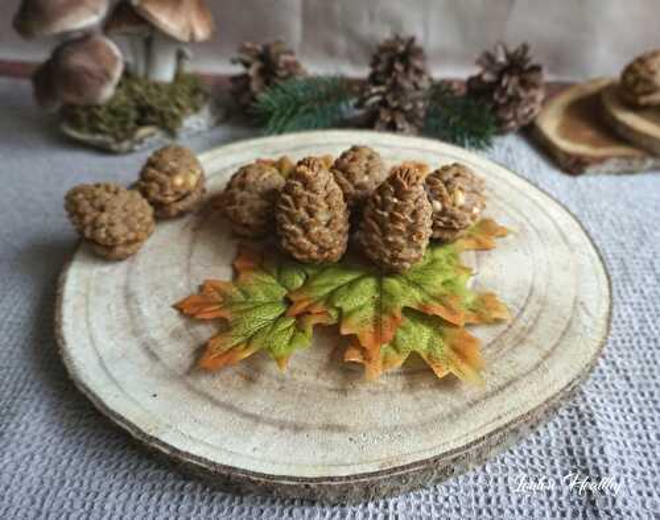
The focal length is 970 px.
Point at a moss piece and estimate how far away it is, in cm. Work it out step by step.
Pixel: (140, 107)
Edges: (66, 123), (207, 91)
Span in the image = sqrt((207 - 66)**2 + (123 - 91)**2) = 145 px
Physical span ~ 10.7 cm
Distance from the camera = focal length * physical span / span in the image = 970 * 10.7 / 145 = 71.6 cm
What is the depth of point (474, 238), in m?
0.568
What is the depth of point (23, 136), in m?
0.756
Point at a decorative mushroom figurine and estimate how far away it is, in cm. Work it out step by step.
Pixel: (79, 73)
Edges: (34, 95), (120, 53)
Span in the image = sqrt((120 - 34)**2 + (95 - 53)**2) = 96 px
Physical span ~ 6.6 cm
Distance from the camera = focal length * physical span / span in the image = 970 * 6.6 / 96 = 66.7 cm
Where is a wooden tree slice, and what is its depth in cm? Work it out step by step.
Pixel: (322, 388)
Edges: (69, 368), (607, 325)
Span in the image = sqrt((607 - 69)**2 + (368 - 325)**2) = 540 px
Physical span ~ 27.9 cm
Distance from the camera = focal length * physical span / span in the image = 970 * 27.9 / 540 = 50.1 cm
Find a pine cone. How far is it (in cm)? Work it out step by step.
Pixel: (313, 214)
Edges: (306, 157), (317, 263)
Span in the image = sqrt((317 - 306)**2 + (263 - 157)**2) = 107 px
Physical span ~ 5.8 cm
Distance from the camera = focal length * physical span / span in the image = 970 * 5.8 / 107 = 52.6 cm
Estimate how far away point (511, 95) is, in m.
0.728
